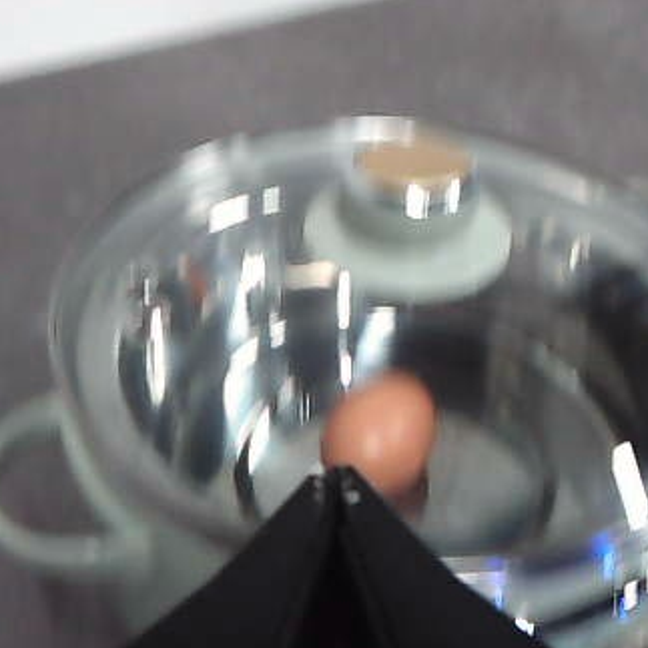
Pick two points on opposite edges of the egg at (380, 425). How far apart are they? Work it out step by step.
True size ≈ 4.1 cm
Edge pixels: (338, 405), (430, 450)
Size in the image = √((430 - 338)² + (450 - 405)²) = 102 px
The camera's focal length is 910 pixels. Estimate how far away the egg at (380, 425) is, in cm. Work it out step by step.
Depth = focal length · true size / size in the image = 910 · 4.1 / 102 = 36.6 cm
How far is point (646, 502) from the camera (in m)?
0.256
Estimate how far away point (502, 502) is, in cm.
39.3
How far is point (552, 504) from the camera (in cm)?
38.8
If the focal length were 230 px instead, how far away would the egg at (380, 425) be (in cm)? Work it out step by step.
Depth = focal length · true size / size in the image = 230 · 4.1 / 102 = 9.2 cm
